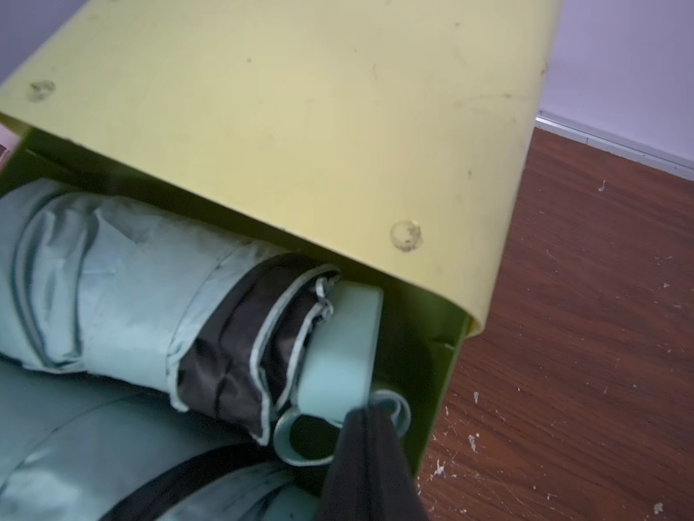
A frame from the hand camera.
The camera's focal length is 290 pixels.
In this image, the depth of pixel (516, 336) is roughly 29.8 centimetres.
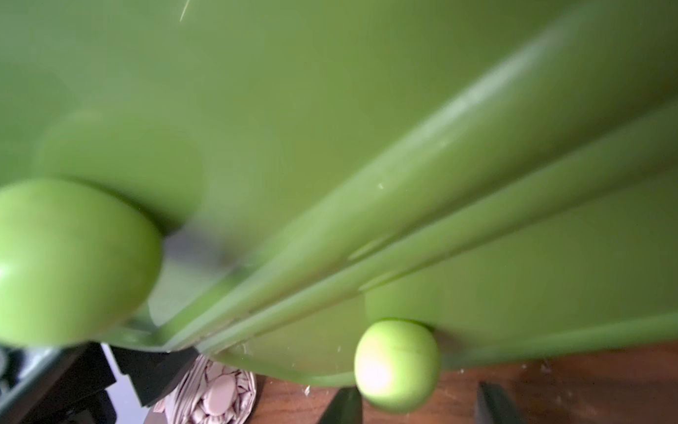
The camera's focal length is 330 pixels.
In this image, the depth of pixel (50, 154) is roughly 6.1 centimetres.
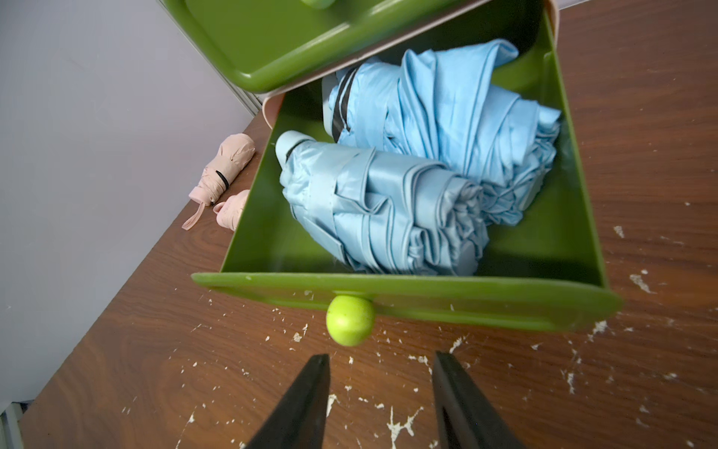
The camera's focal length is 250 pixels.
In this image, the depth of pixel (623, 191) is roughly 18.8 centimetres.
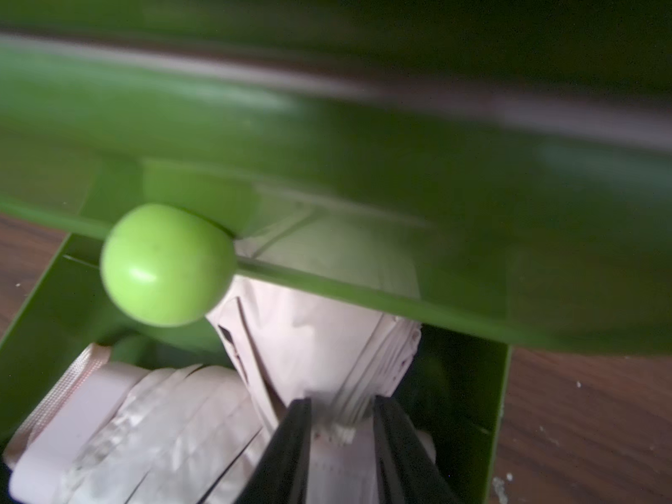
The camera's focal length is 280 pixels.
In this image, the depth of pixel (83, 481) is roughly 10.7 centimetres.
